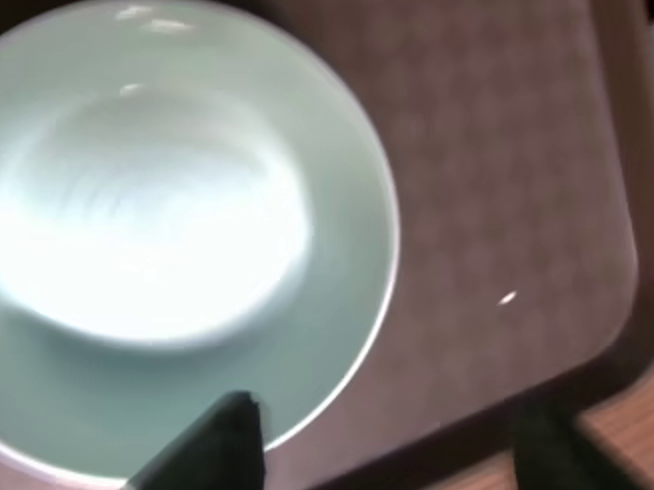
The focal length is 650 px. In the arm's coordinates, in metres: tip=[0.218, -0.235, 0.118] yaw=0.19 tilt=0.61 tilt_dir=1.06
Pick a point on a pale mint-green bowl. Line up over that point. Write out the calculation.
Pale mint-green bowl: at (139, 231)
Where the gripper would land: (222, 299)
Offset right in the image ≈ -0.024 m
Offset up in the image ≈ 0.022 m
Image right, in the arm's axes = (cos(yaw), sin(yaw)) = (cos(0.19), sin(0.19)) = (0.982, 0.189)
Image up, in the arm's axes = (-sin(yaw), cos(yaw)) = (-0.189, 0.982)
Move = offset right × image right + offset up × image up = -0.024 × (0.982, 0.189) + 0.022 × (-0.189, 0.982) = (-0.028, 0.017) m
Target = tip + move = (0.218, -0.235) + (-0.028, 0.017) = (0.190, -0.218) m
Length of the move = √((-0.028)² + 0.017²) = 0.033 m
Lined up to begin with (within 0.02 m)? 0.033 ≥ 0.02, so no
